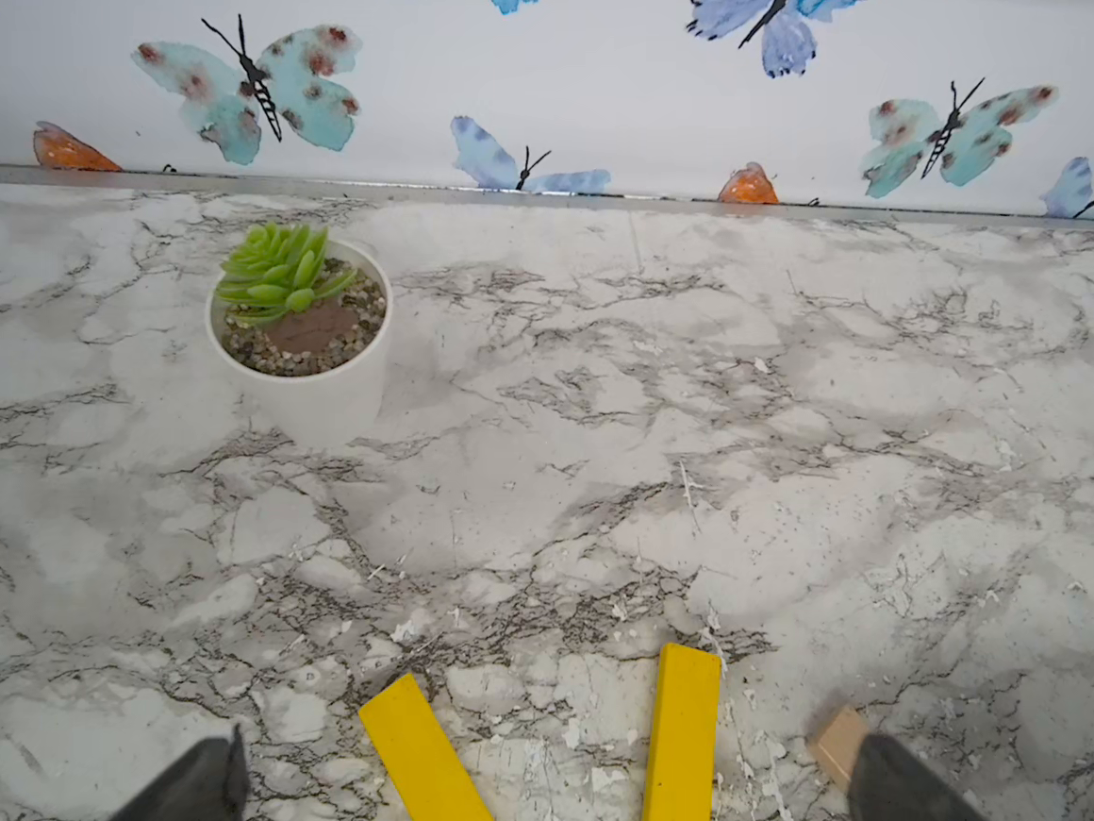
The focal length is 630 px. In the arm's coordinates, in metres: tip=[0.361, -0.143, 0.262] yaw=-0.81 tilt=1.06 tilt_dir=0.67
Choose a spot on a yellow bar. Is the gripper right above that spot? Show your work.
Yellow bar: at (440, 797)
Going straight down, the gripper lands at: (453, 819)
Error right in the picture ≈ -0.007 m
Error up in the picture ≈ 0.008 m
Picture right, in the arm's axes = (cos(yaw), sin(yaw)) = (cos(-0.81), sin(-0.81)) = (0.689, -0.724)
Picture up, in the arm's axes = (-sin(yaw), cos(yaw)) = (0.724, 0.689)
Move = error right × picture right + error up × picture up = -0.007 × (0.689, -0.724) + 0.008 × (0.724, 0.689) = (0.001, 0.011) m
Goal = tip + move = (0.361, -0.143) + (0.001, 0.011) = (0.362, -0.132) m
Length of the move = √(0.001² + 0.011²) = 0.011 m
Lined up (within 0.02 m)? 0.011 < 0.02, so yes
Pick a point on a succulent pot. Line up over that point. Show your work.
Succulent pot: at (327, 404)
Going straight down, the gripper lands at: (453, 819)
Error right in the picture ≈ -0.081 m
Error up in the picture ≈ 0.173 m
Picture right, in the arm's axes = (cos(yaw), sin(yaw)) = (cos(-0.81), sin(-0.81)) = (0.689, -0.724)
Picture up, in the arm's axes = (-sin(yaw), cos(yaw)) = (0.724, 0.689)
Move = error right × picture right + error up × picture up = -0.081 × (0.689, -0.724) + 0.173 × (0.724, 0.689) = (0.069, 0.178) m
Goal = tip + move = (0.361, -0.143) + (0.069, 0.178) = (0.430, 0.035) m
Length of the move = √(0.069² + 0.178²) = 0.191 m
Lined up before the move (within 0.02 m)? 0.191 ≥ 0.02, so no
